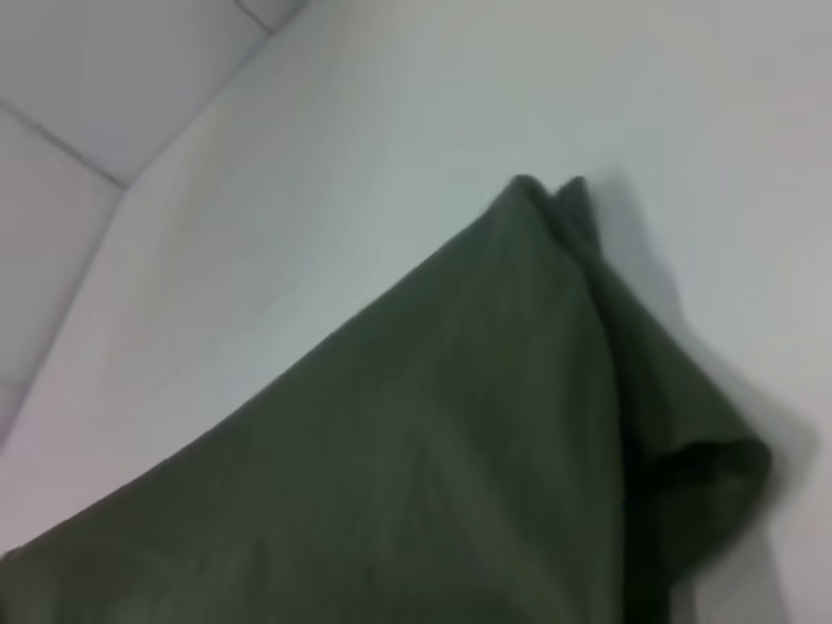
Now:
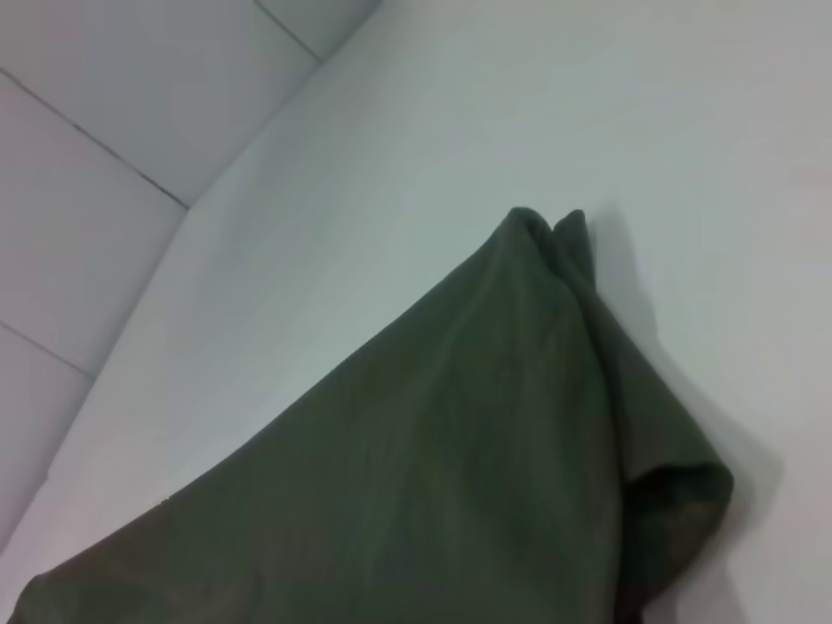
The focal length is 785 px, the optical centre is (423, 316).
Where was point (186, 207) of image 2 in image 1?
[124, 187]
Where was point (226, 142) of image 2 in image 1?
[167, 118]
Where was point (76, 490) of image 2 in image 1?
out of view
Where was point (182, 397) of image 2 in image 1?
[110, 471]
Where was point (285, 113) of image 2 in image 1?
[233, 90]
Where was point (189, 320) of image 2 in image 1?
[121, 353]
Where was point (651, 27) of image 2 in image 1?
[706, 108]
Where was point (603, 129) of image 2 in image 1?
[645, 258]
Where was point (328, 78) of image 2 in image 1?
[281, 55]
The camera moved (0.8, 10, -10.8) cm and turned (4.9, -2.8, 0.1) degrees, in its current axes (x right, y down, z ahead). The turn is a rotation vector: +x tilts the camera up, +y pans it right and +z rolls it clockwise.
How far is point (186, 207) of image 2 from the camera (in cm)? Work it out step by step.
In image 1: (124, 187)
Lens distortion: small
Without the rotation = (124, 187) rotated by (-4.9, 2.8, -0.1) degrees = (170, 257)
Parallax in y = 257 - 207 = 50 px
Pixels from centre = 257 - 316 = -59 px
Depth = (focal length * move down - pixels from centre * move ahead) / parallax = (785 * 10 - (-59) * (-10.8)) / 50 = (7850 - 637.2) / 50 = 7212.8 / 50 = 144.3 cm
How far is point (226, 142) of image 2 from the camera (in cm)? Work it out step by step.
In image 1: (167, 118)
Lens distortion: small
Without the rotation = (167, 118) rotated by (-4.9, 2.8, -0.1) degrees = (213, 191)
Parallax in y = 191 - 142 = 49 px
Pixels from centre = 191 - 316 = -125 px
Depth = (focal length * move down - pixels from centre * move ahead) / parallax = (785 * 10 - (-125) * (-10.8)) / 49 = (7850 - 1350) / 49 = 6500 / 49 = 132.7 cm
